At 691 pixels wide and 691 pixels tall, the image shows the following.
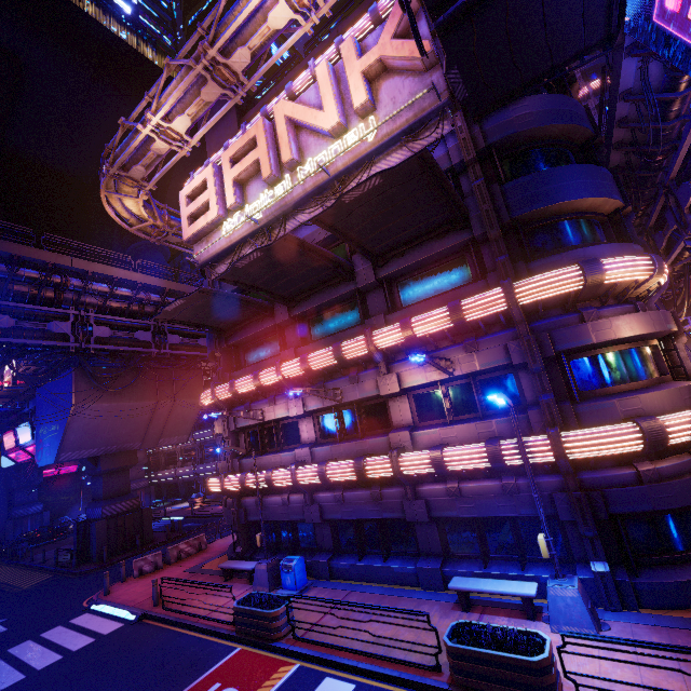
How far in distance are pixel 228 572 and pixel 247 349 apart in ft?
37.9

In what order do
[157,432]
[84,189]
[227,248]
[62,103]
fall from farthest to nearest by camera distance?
[84,189] → [62,103] → [157,432] → [227,248]

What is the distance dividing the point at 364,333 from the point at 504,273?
5350 millimetres

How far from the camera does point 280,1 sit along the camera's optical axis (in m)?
14.6

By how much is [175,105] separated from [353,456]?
20918 millimetres

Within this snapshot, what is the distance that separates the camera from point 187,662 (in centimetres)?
1095

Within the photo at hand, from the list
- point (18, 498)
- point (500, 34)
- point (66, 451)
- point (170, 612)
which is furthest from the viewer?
point (18, 498)

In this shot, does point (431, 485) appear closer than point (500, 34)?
No

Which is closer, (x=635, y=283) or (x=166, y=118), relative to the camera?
(x=635, y=283)

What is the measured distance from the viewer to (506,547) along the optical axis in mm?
11602

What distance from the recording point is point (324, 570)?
14594 millimetres

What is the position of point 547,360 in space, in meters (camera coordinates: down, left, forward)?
(0.46, -6.40, 10.92)

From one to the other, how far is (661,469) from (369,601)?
32.8ft

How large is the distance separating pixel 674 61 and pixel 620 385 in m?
8.49

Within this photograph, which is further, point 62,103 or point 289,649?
point 62,103

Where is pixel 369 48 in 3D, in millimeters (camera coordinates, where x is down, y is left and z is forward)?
(-12410, -1013, 14414)

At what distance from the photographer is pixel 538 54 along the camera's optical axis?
10.4 m

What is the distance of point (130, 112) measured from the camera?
63062 mm

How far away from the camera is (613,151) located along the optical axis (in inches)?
577

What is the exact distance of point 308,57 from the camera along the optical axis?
68.3 feet

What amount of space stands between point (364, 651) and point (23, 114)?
89517 mm

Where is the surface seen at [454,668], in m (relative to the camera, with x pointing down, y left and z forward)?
(7.31, -2.45, 7.81)

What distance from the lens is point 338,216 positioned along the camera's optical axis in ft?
37.0
